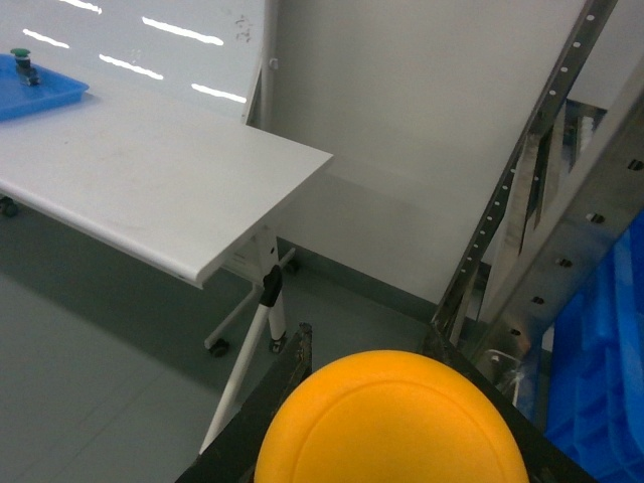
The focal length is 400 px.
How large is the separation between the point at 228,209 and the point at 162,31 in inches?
25.11

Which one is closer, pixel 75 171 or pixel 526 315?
pixel 526 315

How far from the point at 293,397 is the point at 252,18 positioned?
1.056 m

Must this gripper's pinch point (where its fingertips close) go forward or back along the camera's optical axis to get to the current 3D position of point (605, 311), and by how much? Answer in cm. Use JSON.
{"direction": "forward", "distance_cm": 25.0}

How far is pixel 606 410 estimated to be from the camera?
30.6 centimetres

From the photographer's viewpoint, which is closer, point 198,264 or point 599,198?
point 599,198

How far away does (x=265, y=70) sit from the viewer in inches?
37.44

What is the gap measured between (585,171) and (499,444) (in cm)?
31.9

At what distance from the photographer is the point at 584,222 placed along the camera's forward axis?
334mm

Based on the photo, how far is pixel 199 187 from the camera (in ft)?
2.432

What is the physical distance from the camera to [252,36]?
949 mm

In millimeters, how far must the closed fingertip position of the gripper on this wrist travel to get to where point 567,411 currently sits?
366

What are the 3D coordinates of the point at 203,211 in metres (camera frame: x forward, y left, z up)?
(0.688, 0.213, 0.067)

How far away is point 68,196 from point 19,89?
0.494m

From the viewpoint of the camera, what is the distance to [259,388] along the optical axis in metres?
0.073

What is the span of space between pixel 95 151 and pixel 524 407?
83.4 cm

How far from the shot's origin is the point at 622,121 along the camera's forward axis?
28.4 cm

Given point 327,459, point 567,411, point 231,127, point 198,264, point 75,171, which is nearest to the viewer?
point 327,459

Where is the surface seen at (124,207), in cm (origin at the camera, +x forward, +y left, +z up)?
(66.4, 33.7, 7.1)

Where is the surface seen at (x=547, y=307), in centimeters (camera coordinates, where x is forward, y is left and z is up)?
(39.2, -21.4, -5.5)

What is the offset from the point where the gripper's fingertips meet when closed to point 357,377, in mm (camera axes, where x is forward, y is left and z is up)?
(-31, 4, 1)

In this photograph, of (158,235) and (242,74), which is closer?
(158,235)

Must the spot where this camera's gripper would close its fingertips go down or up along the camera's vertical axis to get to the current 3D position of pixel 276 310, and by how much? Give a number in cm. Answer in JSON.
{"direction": "down", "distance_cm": 15.1}

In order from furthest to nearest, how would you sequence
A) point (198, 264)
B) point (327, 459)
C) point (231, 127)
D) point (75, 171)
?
point (231, 127)
point (75, 171)
point (198, 264)
point (327, 459)

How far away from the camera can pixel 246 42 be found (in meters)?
0.956

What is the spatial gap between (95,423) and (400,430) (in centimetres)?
127.3

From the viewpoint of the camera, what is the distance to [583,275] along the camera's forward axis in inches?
14.11
